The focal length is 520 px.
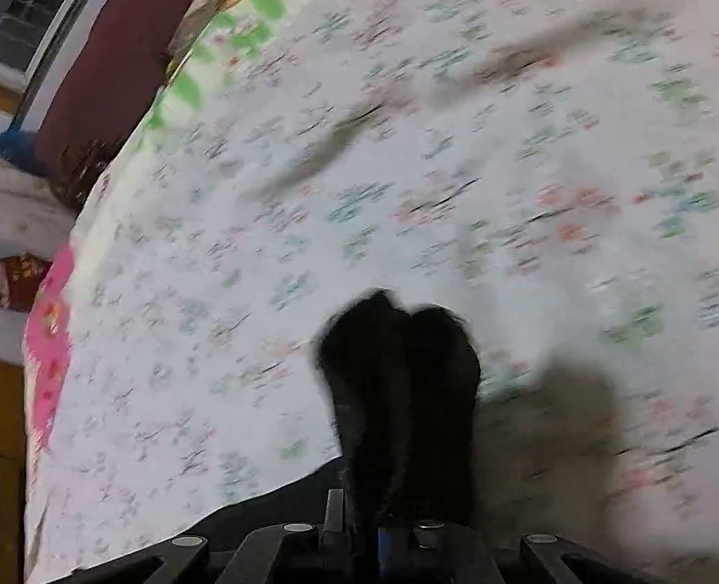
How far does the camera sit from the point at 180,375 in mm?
460

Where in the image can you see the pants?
(399, 390)

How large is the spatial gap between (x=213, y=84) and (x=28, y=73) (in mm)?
1868

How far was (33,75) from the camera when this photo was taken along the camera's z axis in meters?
1.77

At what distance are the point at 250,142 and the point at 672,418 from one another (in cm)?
44.4

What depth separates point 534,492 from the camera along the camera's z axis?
191 mm

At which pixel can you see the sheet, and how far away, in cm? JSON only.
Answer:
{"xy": [563, 167], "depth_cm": 23.8}

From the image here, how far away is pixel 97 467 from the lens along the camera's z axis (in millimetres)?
564

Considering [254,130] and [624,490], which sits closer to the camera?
[624,490]

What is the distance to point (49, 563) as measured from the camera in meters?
0.64

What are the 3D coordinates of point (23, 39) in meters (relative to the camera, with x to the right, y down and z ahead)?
(-1.512, -1.246, 1.794)

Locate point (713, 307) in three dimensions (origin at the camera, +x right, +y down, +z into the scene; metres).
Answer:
(0.136, 0.000, 0.164)

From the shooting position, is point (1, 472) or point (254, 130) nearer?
point (254, 130)

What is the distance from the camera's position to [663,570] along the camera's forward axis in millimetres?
141

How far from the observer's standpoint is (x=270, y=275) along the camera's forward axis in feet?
1.33

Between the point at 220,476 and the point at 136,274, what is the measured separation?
1.276 feet

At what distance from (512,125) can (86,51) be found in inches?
80.31

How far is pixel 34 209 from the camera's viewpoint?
189.8cm

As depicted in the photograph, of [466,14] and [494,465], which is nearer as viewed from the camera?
[494,465]
